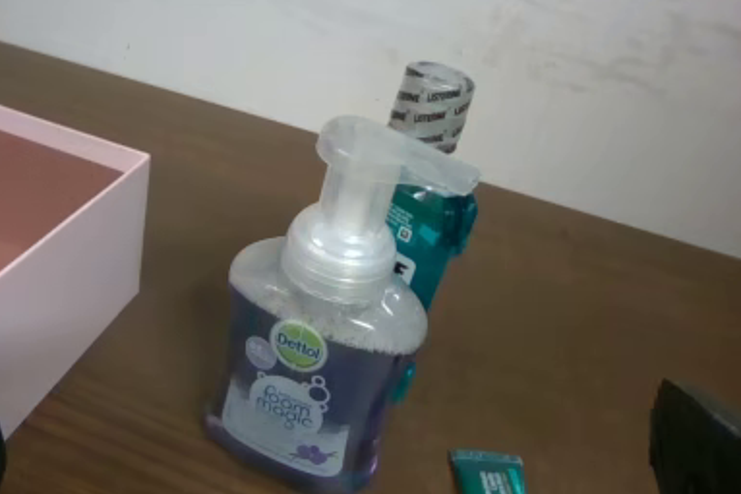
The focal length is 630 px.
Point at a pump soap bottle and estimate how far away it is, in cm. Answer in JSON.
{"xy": [327, 314], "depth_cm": 23.7}
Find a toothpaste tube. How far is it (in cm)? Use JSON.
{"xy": [486, 471], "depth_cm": 29.9}
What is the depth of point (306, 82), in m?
0.628
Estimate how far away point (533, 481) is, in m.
0.312
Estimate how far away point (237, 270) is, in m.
0.254
